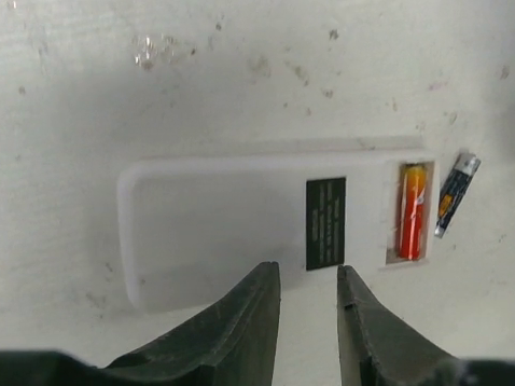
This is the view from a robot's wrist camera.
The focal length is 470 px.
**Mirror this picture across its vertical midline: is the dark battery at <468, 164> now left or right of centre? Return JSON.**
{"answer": "left"}

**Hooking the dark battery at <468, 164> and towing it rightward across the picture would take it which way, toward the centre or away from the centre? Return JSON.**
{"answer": "away from the centre"}

